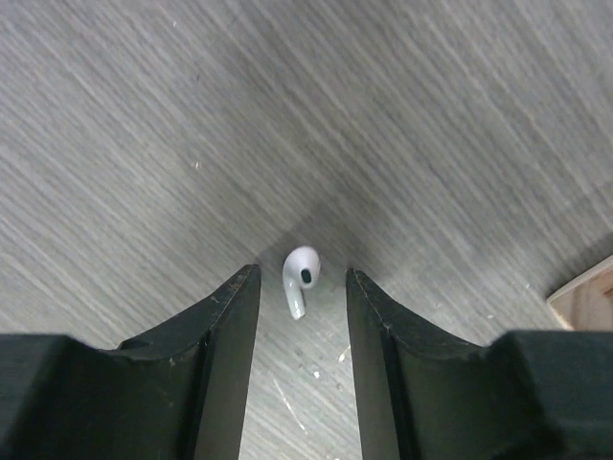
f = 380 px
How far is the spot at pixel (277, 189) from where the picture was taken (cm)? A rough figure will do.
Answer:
14 cm
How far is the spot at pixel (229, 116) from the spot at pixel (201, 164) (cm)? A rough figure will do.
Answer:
2 cm
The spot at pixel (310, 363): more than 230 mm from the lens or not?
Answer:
no
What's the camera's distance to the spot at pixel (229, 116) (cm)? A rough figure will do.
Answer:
13 cm
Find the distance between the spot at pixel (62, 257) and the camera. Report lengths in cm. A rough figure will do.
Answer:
15 cm
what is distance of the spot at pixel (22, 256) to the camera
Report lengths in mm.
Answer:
153 mm
